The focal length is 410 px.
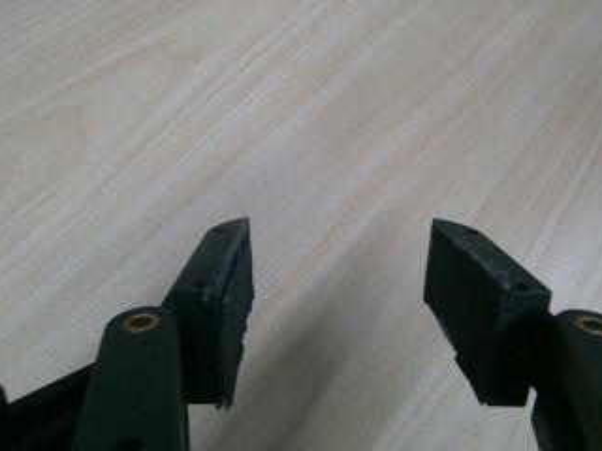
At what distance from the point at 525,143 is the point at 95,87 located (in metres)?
0.182

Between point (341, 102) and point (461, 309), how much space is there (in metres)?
0.115

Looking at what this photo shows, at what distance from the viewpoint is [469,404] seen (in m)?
0.131

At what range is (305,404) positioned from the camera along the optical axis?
5.03 inches

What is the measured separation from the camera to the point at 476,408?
0.429 ft

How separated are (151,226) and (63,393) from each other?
0.091 m

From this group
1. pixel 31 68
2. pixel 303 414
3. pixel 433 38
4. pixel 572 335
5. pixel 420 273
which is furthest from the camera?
pixel 433 38

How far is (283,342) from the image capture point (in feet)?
0.442

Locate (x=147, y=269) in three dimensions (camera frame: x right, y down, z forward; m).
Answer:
(-0.053, 0.015, 0.141)

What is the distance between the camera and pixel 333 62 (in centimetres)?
18.2

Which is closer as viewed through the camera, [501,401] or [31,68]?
[501,401]

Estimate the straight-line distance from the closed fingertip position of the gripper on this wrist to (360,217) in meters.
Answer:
0.044

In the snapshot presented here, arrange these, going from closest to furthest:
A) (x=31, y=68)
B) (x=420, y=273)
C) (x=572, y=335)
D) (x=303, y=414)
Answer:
1. (x=572, y=335)
2. (x=303, y=414)
3. (x=420, y=273)
4. (x=31, y=68)

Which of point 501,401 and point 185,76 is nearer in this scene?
point 501,401

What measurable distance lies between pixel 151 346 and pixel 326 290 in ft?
0.287

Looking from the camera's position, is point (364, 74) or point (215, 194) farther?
point (364, 74)

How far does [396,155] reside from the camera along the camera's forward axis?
16.6cm

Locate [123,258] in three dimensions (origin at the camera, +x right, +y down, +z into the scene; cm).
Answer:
(-6.2, 1.1, 14.2)

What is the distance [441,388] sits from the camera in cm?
13.3

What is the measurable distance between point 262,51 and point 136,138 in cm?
6.8

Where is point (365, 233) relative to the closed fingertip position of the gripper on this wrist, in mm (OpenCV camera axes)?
(13, -4, 38)

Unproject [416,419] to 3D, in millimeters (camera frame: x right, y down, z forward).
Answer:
(37, 62, 128)

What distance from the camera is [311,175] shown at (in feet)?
0.523

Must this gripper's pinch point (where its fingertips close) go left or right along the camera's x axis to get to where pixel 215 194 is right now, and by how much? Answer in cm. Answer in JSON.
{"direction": "left", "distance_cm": 4.3}

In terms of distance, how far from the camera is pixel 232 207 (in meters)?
0.152

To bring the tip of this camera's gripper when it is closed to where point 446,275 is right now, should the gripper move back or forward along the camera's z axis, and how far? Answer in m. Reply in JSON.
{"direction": "back", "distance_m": 0.023}

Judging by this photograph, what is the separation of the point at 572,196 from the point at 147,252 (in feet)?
0.547
